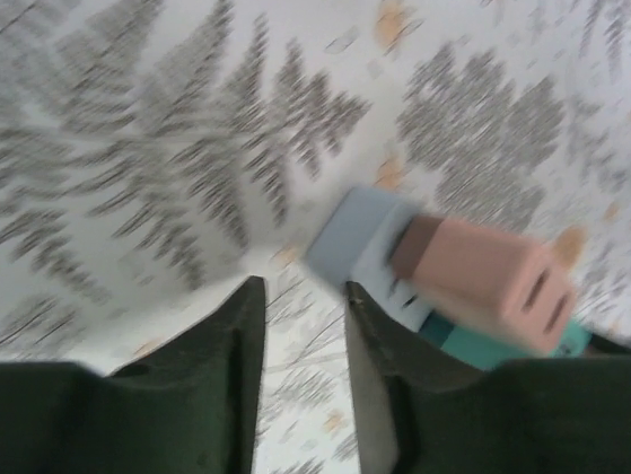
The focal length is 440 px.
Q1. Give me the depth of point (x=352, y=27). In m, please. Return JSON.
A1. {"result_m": 0.150}

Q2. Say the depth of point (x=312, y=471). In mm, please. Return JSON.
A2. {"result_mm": 222}

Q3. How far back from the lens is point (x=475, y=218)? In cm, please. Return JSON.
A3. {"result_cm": 22.7}

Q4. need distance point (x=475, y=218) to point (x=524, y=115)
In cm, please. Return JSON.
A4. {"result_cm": 5.5}

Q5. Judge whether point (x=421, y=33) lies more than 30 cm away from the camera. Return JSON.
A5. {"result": false}

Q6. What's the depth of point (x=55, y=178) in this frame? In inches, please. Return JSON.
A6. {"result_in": 4.5}

